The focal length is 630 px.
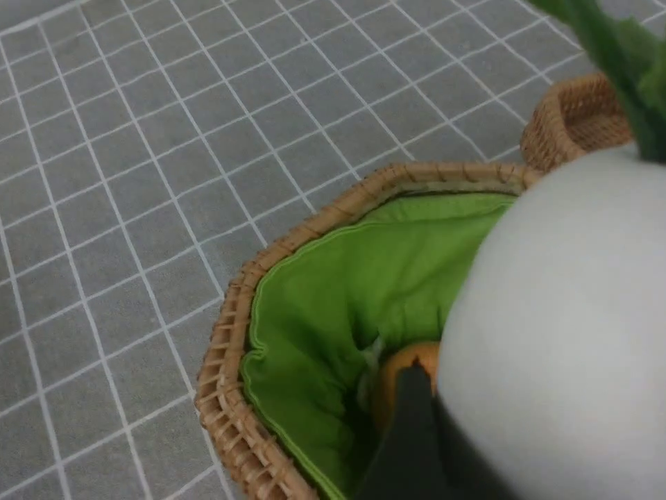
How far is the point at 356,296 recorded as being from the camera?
28.1 cm

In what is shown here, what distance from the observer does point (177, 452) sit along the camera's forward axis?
329mm

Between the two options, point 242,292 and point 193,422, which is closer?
point 242,292

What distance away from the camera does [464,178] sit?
273mm

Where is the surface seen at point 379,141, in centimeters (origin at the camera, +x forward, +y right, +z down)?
(43.4, 3.2, -7.5)

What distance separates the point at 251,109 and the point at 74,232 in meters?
0.15

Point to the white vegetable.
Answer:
(603, 312)

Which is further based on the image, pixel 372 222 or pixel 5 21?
pixel 5 21

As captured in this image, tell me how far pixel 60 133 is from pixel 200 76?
0.12 m

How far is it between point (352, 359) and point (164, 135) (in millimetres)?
268

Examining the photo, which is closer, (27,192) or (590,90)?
(590,90)

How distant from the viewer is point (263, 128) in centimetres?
46.1

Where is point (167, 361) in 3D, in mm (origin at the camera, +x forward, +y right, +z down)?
(361, -95, 64)

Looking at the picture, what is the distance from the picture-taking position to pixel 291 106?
470 mm

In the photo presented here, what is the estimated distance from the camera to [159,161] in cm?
46.0

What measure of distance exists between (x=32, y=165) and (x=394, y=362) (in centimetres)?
34.4

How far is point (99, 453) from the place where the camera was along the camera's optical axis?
0.34 meters

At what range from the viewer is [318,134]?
44.9cm
